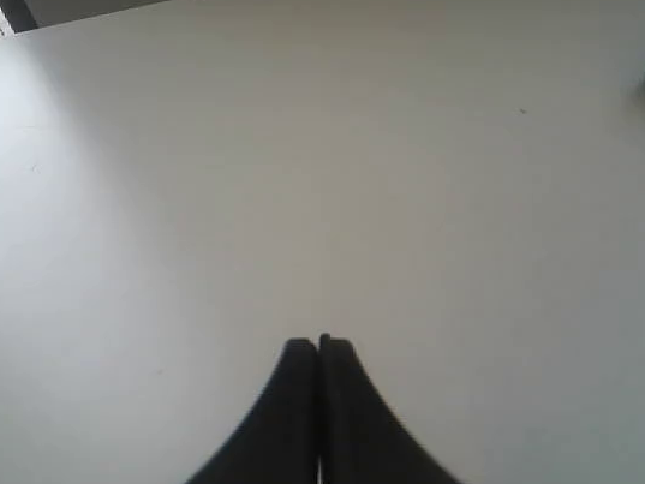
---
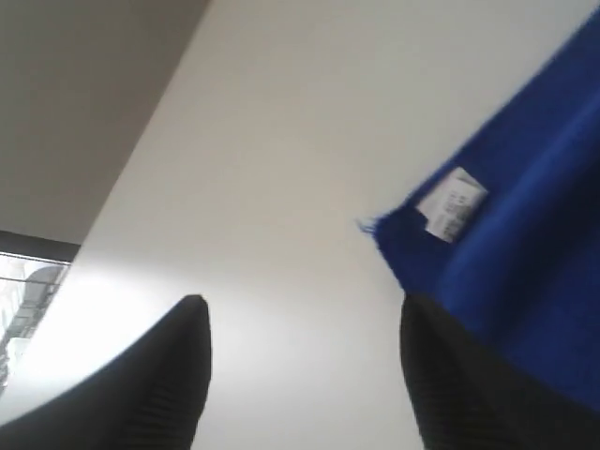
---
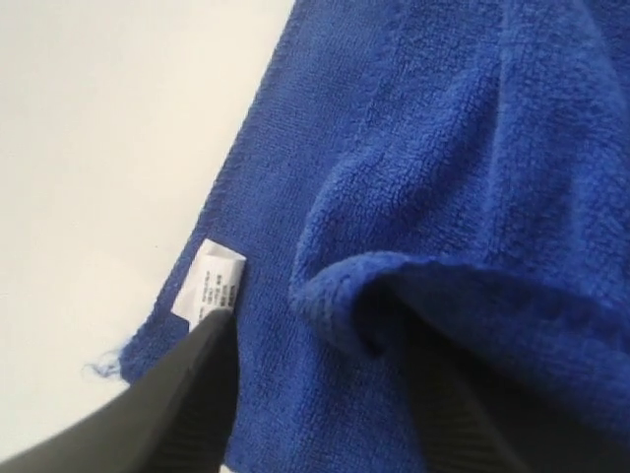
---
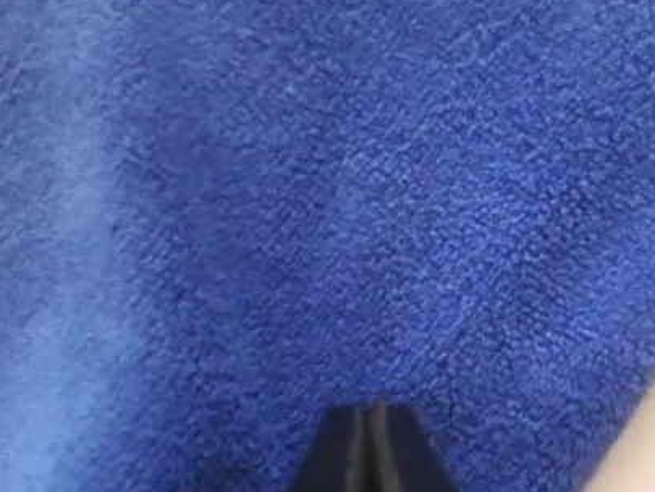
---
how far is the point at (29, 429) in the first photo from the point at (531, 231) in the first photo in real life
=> 0.248 m.
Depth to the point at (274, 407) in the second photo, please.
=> 0.237 m.
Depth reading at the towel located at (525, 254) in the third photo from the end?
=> 0.169 m.
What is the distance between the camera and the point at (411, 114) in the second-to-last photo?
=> 0.130 m.
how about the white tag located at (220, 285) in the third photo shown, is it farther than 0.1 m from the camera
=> Yes.
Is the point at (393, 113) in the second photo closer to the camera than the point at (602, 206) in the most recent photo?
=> No.
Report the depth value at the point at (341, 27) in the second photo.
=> 0.283 m.
